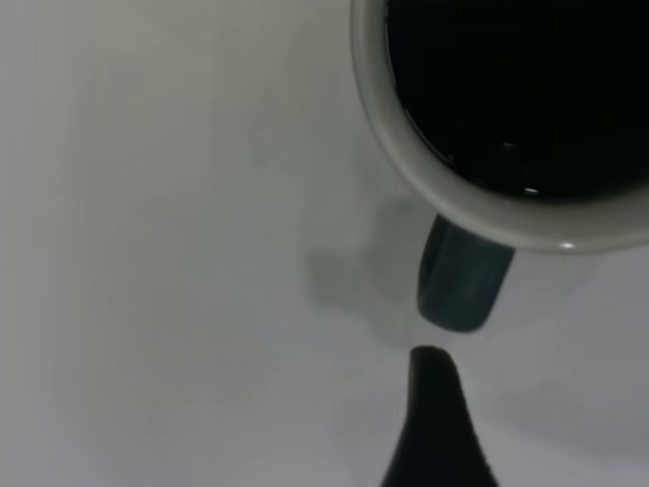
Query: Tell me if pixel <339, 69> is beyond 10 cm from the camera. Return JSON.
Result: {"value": true}
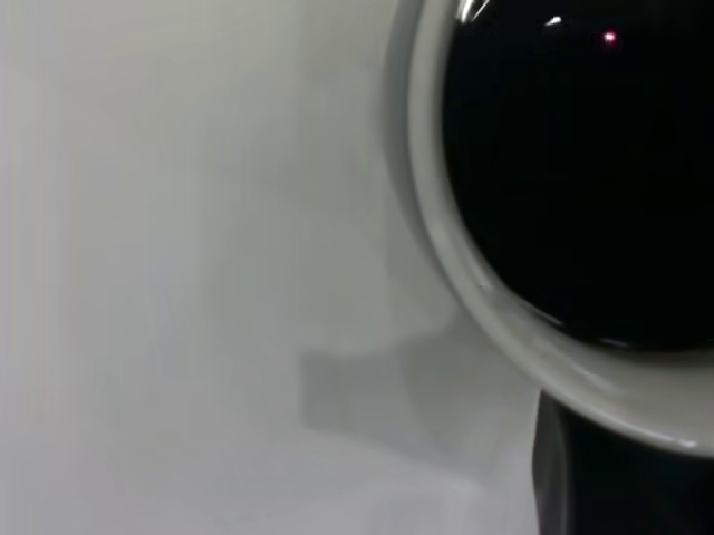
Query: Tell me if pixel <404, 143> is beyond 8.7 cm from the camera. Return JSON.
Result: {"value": true}
